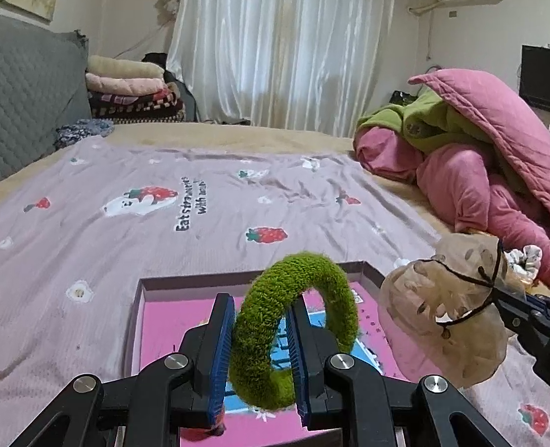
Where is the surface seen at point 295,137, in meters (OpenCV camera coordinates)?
(0.105, -0.434, 1.502)

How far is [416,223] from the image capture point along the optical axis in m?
0.595

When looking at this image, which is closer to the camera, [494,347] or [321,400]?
[321,400]

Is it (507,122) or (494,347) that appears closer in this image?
(494,347)

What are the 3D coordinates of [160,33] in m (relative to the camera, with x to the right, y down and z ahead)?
(-1.000, -1.689, 2.198)

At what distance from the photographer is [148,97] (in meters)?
1.639

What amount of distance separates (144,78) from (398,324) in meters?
1.938

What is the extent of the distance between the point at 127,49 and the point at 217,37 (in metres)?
0.811

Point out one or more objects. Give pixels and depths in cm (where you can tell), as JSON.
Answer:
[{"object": "lilac strawberry-print bedspread", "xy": [69, 230], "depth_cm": 42.1}, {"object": "fuzzy green ring", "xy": [337, 295]}, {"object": "shallow box", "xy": [188, 281], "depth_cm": 35.0}, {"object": "pouch", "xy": [445, 315], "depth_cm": 13.5}]

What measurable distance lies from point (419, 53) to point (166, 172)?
3.356 m

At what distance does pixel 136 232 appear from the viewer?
0.463 m

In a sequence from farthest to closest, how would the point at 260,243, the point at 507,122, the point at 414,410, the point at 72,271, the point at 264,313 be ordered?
1. the point at 507,122
2. the point at 260,243
3. the point at 72,271
4. the point at 264,313
5. the point at 414,410

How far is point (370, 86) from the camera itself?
9.390 ft

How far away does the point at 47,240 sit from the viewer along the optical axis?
1.267 ft

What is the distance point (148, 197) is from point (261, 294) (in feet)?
1.792

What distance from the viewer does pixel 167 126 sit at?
58.84 inches

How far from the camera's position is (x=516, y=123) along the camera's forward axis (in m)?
0.588

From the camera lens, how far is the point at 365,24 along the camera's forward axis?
2.540m
